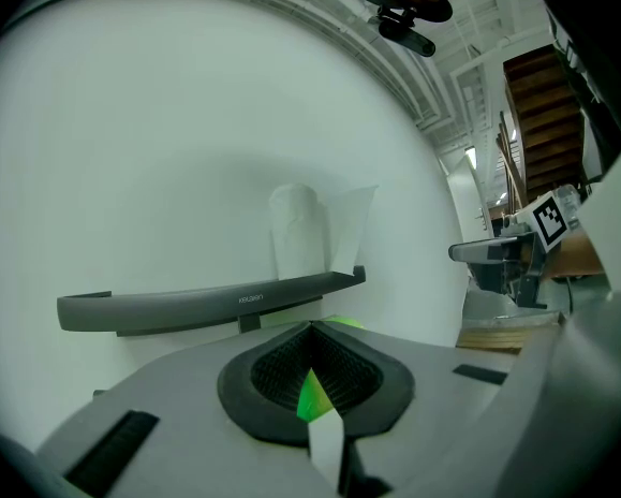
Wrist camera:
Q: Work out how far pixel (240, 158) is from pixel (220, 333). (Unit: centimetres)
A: 24.0 centimeters
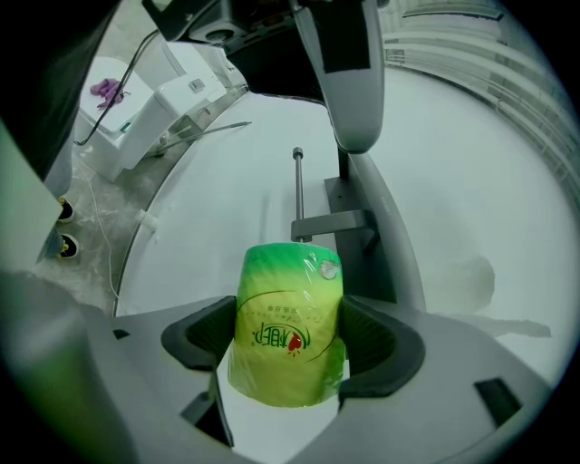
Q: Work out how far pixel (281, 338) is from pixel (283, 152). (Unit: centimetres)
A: 40.3 centimeters
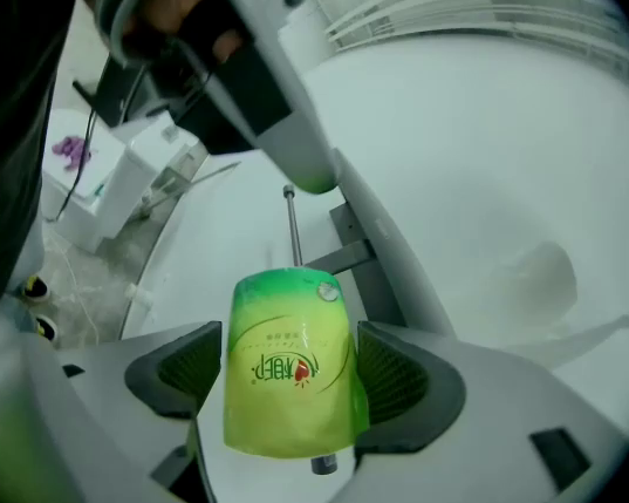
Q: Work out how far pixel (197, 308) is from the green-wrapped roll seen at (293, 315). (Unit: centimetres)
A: 34.8 centimeters
